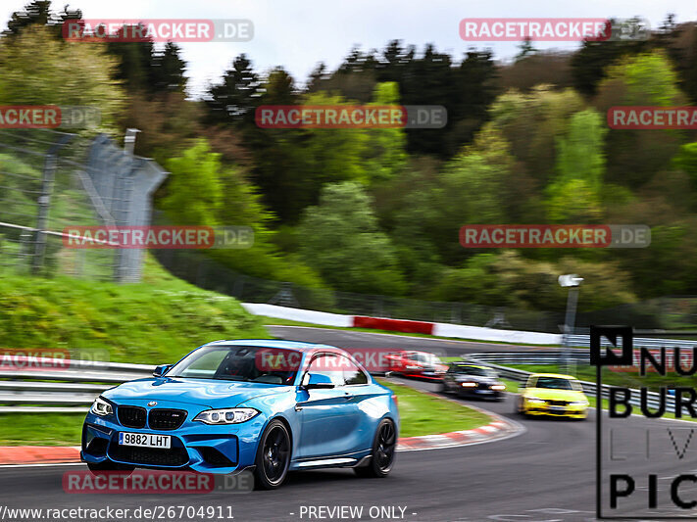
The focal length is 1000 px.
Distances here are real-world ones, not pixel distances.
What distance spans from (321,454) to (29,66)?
29012mm

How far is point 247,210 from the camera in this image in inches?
2725

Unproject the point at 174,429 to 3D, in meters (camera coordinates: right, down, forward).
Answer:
(-1.44, 1.40, 8.30)

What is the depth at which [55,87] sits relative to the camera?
3464cm

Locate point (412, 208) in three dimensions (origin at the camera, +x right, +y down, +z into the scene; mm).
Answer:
(4675, -3884, 73418)

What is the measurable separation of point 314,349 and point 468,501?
2.31m

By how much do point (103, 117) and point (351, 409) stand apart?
29034 millimetres

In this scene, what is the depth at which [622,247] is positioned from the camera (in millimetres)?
68667

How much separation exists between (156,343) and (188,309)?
201 cm

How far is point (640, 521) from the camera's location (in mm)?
7721

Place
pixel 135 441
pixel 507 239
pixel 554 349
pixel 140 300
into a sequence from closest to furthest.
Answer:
pixel 135 441
pixel 140 300
pixel 554 349
pixel 507 239

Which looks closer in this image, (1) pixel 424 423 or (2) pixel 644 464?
(2) pixel 644 464

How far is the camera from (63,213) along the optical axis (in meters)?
18.3

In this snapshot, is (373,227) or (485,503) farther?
(373,227)

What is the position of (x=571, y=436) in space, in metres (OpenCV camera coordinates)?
(4.43, 3.49, 19.89)

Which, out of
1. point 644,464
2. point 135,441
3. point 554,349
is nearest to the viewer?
point 135,441

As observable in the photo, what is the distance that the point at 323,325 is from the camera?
53.1m

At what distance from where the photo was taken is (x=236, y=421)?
8.43 m

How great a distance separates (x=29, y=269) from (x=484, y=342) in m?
38.2

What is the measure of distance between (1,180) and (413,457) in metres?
8.31

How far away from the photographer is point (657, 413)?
6.39m

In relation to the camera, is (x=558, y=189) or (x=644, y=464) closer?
(x=644, y=464)

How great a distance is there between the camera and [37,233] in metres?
17.3
